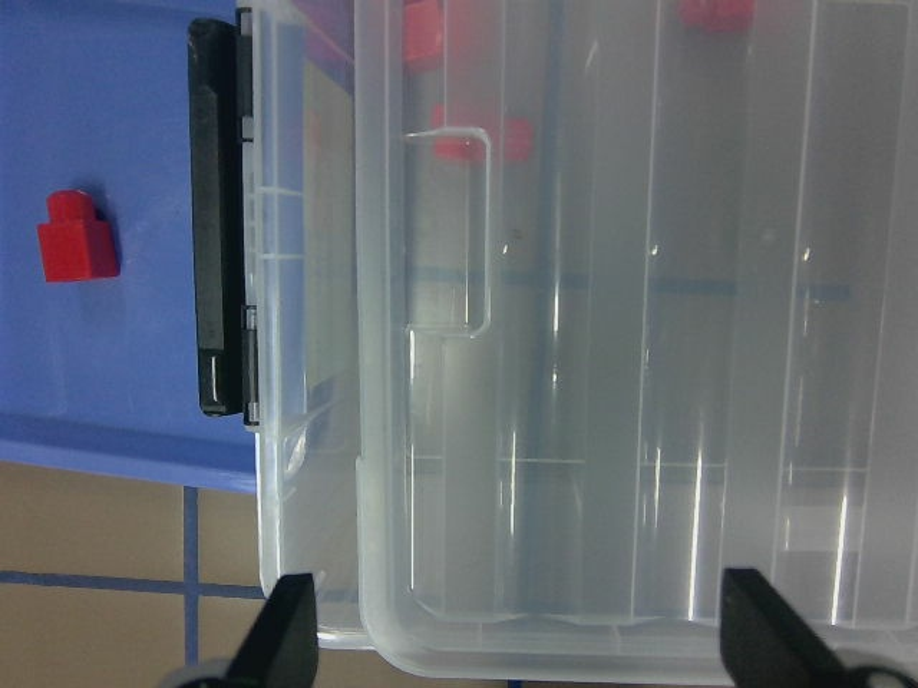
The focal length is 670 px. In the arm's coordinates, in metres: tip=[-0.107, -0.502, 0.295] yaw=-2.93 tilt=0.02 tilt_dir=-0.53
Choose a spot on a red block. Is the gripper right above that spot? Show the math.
Red block: pixel (78, 244)
Where the gripper would land: (489, 387)
Offset right in the picture ≈ -0.257 m
Offset up in the picture ≈ 0.100 m
Picture right, in the arm's axes = (cos(yaw), sin(yaw)) = (cos(-2.93), sin(-2.93)) = (-0.978, -0.210)
Picture up, in the arm's axes = (-sin(yaw), cos(yaw)) = (0.210, -0.978)
Move = offset right · picture right + offset up · picture up = -0.257 · (-0.978, -0.210) + 0.100 · (0.210, -0.978) = (0.272, -0.044) m
Target = tip + move = (-0.107, -0.502) + (0.272, -0.044) = (0.165, -0.546) m
Length of the move = √(0.272² + (-0.044)²) = 0.276 m
Lined up (within 0.02 m)? 0.276 ≥ 0.02, so no
